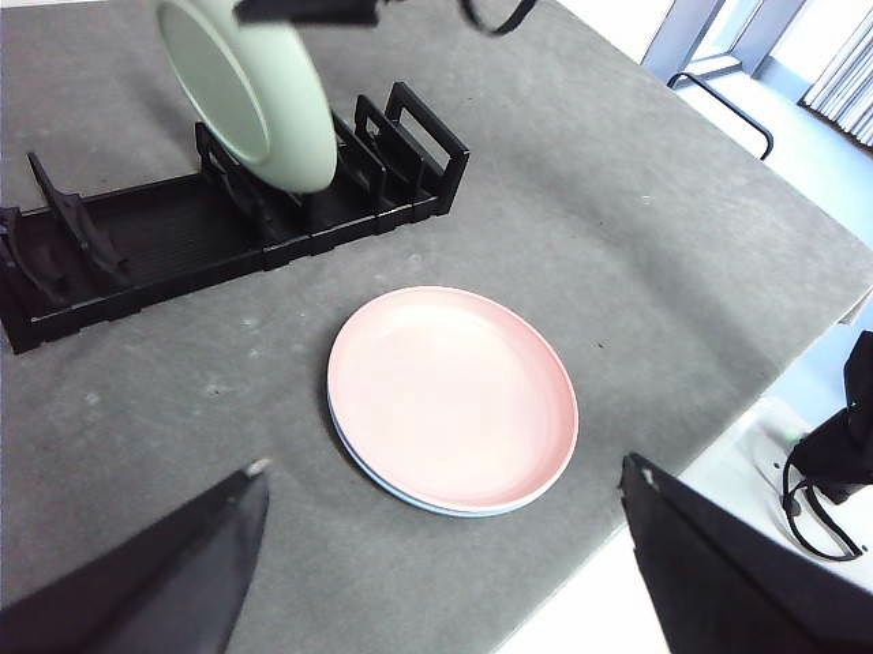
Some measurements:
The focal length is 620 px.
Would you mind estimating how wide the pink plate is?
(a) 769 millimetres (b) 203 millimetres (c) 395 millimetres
b
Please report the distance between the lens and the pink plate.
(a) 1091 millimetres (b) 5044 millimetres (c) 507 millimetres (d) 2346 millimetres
c
